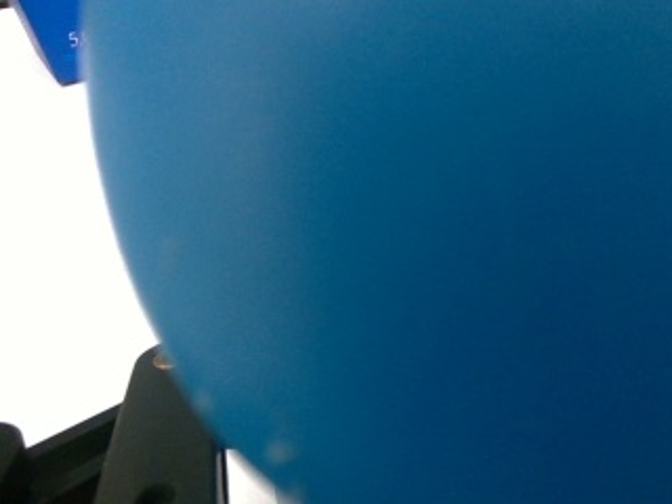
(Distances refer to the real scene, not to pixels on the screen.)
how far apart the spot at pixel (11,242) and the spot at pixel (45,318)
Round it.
6 cm
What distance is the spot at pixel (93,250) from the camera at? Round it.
23 cm
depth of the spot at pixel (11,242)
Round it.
24 cm
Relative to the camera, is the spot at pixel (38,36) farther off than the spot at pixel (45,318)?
Yep
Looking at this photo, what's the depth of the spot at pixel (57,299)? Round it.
21 cm
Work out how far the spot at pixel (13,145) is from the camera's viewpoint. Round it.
31 cm
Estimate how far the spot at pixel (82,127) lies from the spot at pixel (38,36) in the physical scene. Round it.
8 cm
